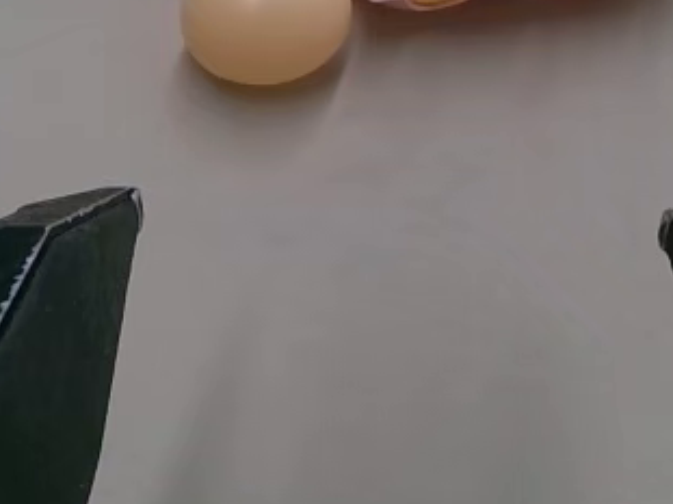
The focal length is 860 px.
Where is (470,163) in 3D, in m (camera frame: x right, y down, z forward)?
(0.039, -0.026, 0.245)

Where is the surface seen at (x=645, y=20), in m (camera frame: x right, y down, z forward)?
(0.105, -0.078, 0.281)

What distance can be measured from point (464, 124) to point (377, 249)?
1.98 inches

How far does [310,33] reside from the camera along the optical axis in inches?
8.69

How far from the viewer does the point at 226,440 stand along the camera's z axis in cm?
20.3

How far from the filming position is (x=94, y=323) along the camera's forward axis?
0.276 ft

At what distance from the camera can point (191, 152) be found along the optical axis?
0.228 meters

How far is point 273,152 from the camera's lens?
234 millimetres

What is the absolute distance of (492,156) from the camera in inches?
9.73

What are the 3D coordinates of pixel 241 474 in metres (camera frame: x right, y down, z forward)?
(-0.022, 0.051, 0.201)

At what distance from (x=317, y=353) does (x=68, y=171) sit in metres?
0.079

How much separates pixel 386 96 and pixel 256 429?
0.337 ft

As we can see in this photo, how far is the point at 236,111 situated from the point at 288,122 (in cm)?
1.5

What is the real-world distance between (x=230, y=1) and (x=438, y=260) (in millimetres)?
88

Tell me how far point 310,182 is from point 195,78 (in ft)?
0.144

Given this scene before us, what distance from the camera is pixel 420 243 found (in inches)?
9.13

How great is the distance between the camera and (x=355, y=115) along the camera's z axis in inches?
9.60

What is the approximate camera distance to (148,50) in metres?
0.236
